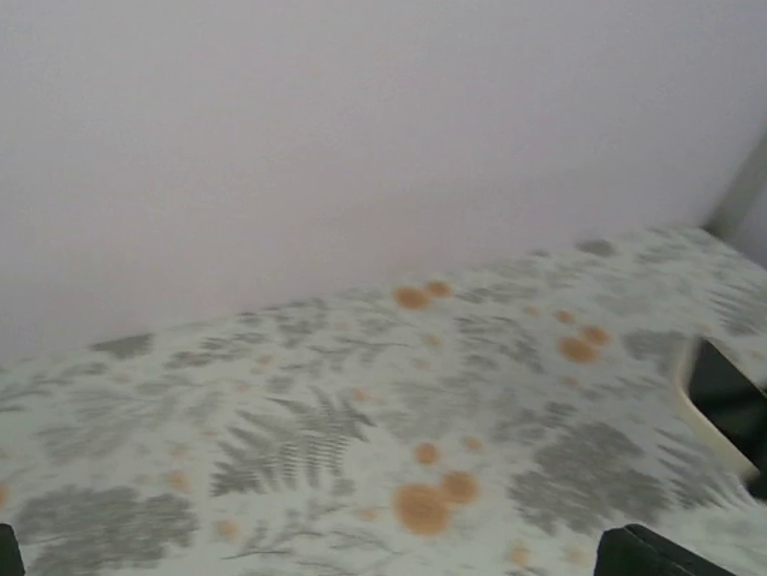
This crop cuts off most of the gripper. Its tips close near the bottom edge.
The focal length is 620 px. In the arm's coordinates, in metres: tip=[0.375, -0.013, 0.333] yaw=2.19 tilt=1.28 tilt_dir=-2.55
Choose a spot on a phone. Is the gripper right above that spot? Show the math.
Phone: pixel (730, 413)
Going straight down, the gripper lands: below the image
Offset right in the image ≈ 0.268 m
Offset up in the image ≈ 0.193 m
Image right, in the arm's axes = (cos(yaw), sin(yaw)) = (cos(2.19), sin(2.19)) = (-0.580, 0.814)
Image up, in the arm's axes = (-sin(yaw), cos(yaw)) = (-0.814, -0.580)
Move = offset right × image right + offset up × image up = 0.268 × (-0.580, 0.814) + 0.193 × (-0.814, -0.580) = (-0.313, 0.106) m
New position = tip + move = (0.375, -0.013) + (-0.313, 0.106) = (0.062, 0.093) m
Length of the move = √((-0.313)² + 0.106²) = 0.330 m
Lined up (within 0.02 m)? 0.330 ≥ 0.02, so no
